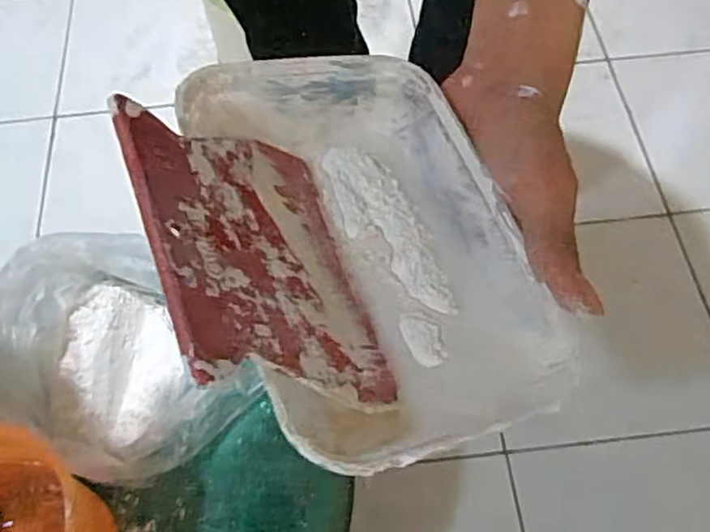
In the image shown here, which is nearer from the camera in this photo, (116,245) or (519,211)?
(519,211)

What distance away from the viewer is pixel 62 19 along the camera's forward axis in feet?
3.676

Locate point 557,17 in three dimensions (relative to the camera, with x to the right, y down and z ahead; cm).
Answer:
(8.9, -10.9, 28.4)

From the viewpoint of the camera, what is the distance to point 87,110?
100.7cm

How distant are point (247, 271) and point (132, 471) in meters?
0.315

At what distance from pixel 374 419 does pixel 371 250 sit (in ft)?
0.239

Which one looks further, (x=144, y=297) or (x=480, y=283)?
(x=144, y=297)

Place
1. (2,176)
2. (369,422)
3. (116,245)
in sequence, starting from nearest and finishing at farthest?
(369,422), (116,245), (2,176)

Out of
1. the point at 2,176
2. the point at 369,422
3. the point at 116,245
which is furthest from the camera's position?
the point at 2,176

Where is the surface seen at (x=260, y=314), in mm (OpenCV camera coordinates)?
(-31, 16, 210)

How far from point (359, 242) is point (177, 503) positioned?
1.045 ft

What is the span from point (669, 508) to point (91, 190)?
86.9cm

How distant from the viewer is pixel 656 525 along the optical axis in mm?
715

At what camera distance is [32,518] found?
1.566ft

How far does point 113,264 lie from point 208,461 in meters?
0.179

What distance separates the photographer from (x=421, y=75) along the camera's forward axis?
0.292 metres

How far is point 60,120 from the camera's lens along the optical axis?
3.259 ft

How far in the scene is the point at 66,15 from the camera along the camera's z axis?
1124mm

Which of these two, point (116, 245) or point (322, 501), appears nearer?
point (322, 501)

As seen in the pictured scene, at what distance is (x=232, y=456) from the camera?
1.653 ft

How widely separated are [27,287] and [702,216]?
2.721ft

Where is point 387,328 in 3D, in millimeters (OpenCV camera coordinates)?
(13, 25, 265)

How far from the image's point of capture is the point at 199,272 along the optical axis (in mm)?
198
